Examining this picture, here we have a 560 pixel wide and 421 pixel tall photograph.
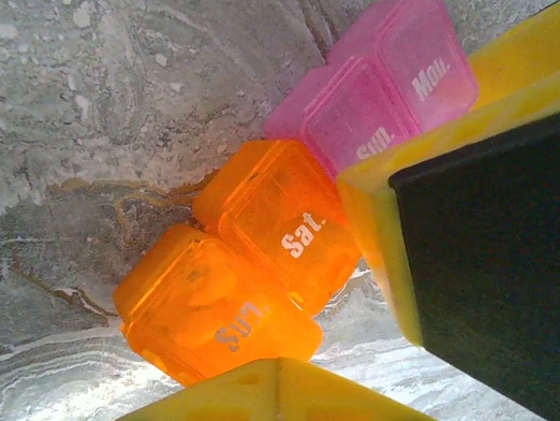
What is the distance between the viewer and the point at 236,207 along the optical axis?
0.090 meters

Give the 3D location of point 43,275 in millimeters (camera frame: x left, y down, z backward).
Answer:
(54, 15, -94)

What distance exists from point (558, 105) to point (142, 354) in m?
0.084

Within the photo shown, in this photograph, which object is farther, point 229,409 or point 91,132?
point 91,132

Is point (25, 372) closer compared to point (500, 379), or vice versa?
point (500, 379)

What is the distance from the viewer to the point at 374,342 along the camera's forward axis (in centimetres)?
15.5

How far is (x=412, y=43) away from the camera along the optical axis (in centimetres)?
11.1

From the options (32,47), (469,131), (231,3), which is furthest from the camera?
(231,3)

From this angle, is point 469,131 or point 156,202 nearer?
point 469,131

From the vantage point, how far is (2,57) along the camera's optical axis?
84 mm

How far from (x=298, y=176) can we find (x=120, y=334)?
0.197 ft

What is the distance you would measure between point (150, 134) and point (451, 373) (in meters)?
0.163

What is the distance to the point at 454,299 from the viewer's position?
6.8 centimetres

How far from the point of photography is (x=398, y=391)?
16.8 cm

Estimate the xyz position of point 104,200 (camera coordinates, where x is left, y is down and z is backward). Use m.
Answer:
(0.041, -0.002, -0.098)

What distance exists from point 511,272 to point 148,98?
0.084 m

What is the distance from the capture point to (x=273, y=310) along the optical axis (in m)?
0.099

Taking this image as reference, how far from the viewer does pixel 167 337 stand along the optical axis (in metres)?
0.088

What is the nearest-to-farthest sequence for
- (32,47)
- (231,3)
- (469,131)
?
(469,131) < (32,47) < (231,3)

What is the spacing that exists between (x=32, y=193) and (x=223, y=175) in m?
0.043

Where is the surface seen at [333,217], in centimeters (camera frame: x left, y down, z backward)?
(-1.3, 0.2, -10.3)

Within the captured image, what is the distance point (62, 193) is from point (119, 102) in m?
0.024

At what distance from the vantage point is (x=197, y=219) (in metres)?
0.106
